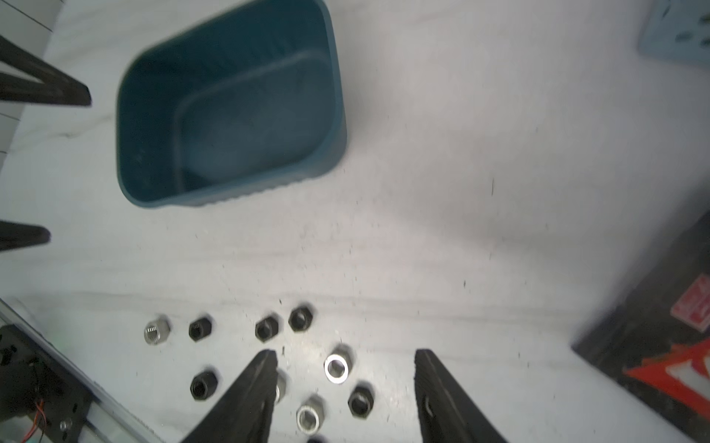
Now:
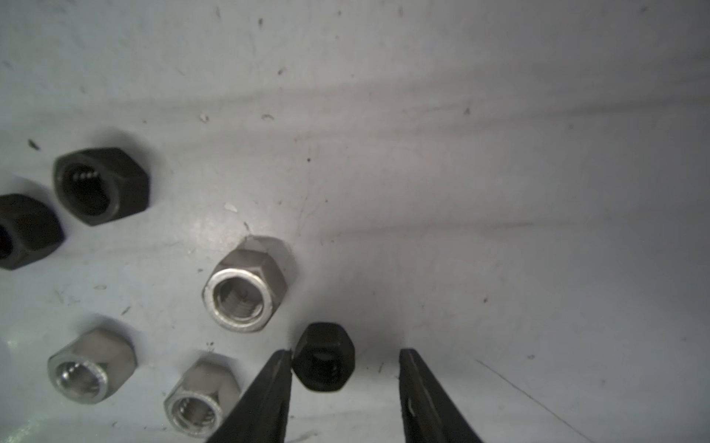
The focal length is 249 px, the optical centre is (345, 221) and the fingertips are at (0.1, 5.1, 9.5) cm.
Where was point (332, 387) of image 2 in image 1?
[363, 415]
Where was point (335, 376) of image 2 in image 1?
[367, 412]
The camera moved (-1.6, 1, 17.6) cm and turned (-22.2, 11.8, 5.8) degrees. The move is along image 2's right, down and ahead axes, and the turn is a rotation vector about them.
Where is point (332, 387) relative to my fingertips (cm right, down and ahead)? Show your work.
Match in image 1: (363, 415)
Lens distortion: small, but non-square pixels can throw off triangulation
Depth ~ 8.9 cm
Right of the camera ~ -0.5 cm
Down from the camera ~ 5.6 cm
Offset = (right, down, depth) - fingertips = (-0.5, 5.6, 8.9) - (0.1, 5.1, 9.5) = (-0.6, 0.5, -0.6) cm
Between the fingers? yes
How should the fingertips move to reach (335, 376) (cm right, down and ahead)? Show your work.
Match in image 1: (367, 412)
Lens distortion: small, but non-square pixels can throw off triangulation
Depth ~ 9.0 cm
Right of the camera ~ -0.4 cm
Down from the camera ~ 5.2 cm
Offset = (right, down, depth) - fingertips = (-0.4, 5.2, 9.0) - (0.1, 5.1, 9.5) = (-0.5, 0.1, -0.5) cm
Between the fingers? yes
